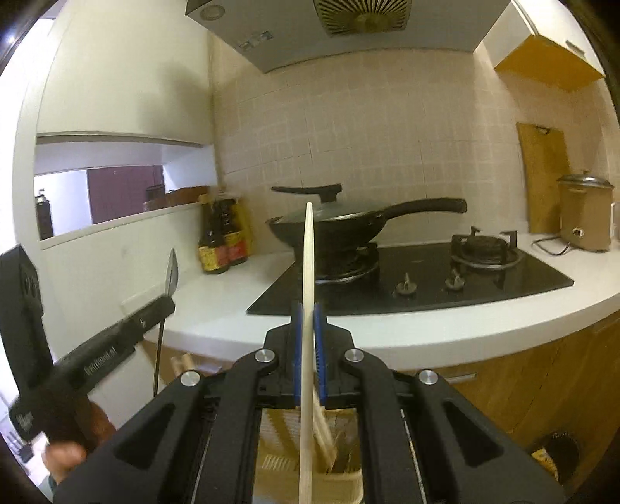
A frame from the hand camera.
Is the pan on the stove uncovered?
No, the pan has a lid on it.
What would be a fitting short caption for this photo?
Gripper in a home kitchen
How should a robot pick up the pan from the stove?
Grip it firmly by its long black handle and keep it level so the lid doesn't slide off.
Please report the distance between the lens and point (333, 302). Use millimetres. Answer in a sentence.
The camera is 452 millimetres from point (333, 302).
